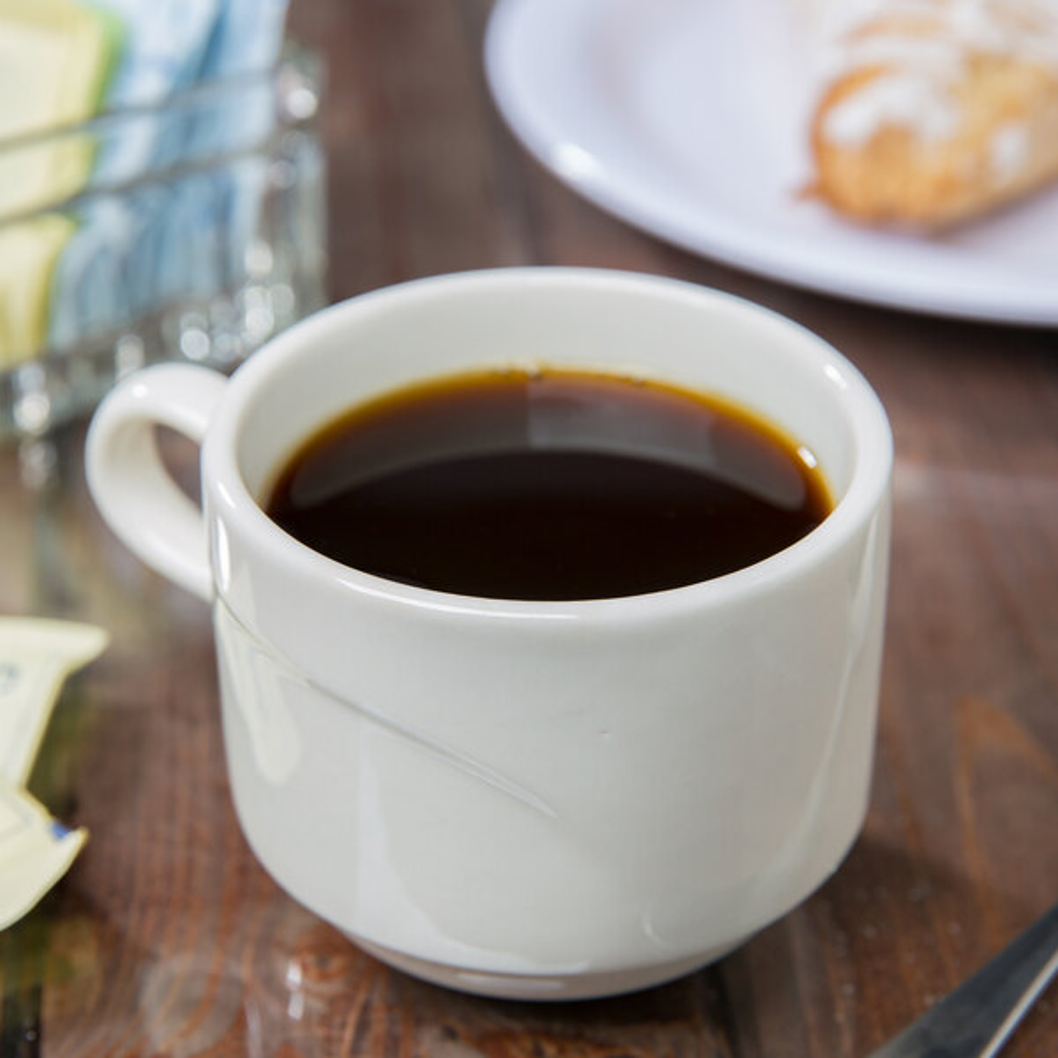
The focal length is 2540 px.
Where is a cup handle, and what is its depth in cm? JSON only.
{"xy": [145, 471], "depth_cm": 35.1}
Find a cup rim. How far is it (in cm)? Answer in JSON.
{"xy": [547, 610], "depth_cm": 27.7}
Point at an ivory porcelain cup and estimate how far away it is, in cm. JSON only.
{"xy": [524, 706], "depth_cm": 28.1}
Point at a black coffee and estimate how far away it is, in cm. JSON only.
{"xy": [547, 487], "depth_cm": 33.8}
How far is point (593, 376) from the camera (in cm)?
35.0
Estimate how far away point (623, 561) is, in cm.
31.6
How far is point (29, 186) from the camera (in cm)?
42.1
